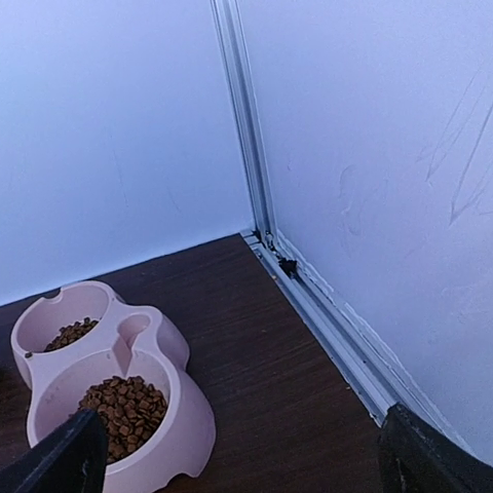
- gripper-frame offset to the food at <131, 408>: left 86 millimeters, down 136 millimeters and forward 116 millimeters
